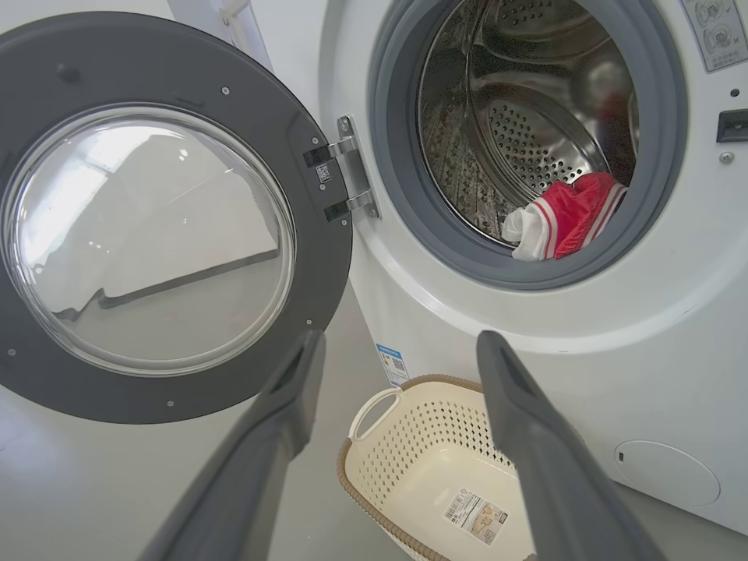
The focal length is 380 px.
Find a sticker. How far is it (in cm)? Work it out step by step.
Location: (474, 513)
Endpoints: (452, 499), (499, 530)
Span in the image = √((499 - 452)² + (530 - 499)²) = 56 px
True span ≈ 7.1 cm
Depth = focal length · true span / span in the image = 380 · 7.1 / 56 = 48.2 cm
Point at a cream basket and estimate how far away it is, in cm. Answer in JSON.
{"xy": [422, 456], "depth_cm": 60.1}
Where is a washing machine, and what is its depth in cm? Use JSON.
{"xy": [166, 168], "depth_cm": 37.3}
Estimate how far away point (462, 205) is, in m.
0.518
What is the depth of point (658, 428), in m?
0.383
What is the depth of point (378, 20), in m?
0.375
